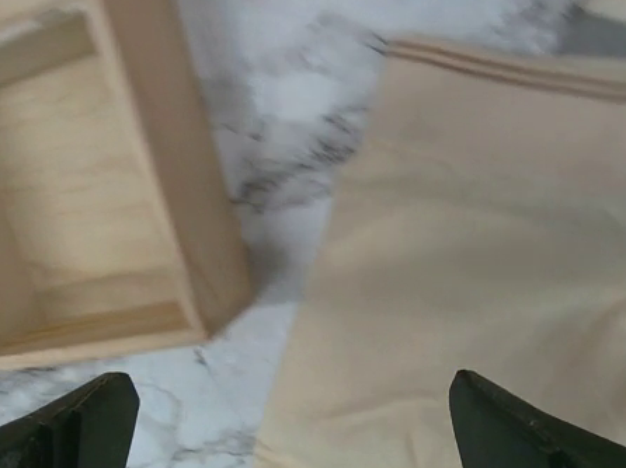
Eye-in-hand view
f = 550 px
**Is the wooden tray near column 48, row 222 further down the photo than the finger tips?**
No.

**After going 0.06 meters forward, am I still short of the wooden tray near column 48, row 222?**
Yes.

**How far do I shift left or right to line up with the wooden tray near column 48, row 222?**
0.114 meters left.

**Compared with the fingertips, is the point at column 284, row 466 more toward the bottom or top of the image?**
Bottom.

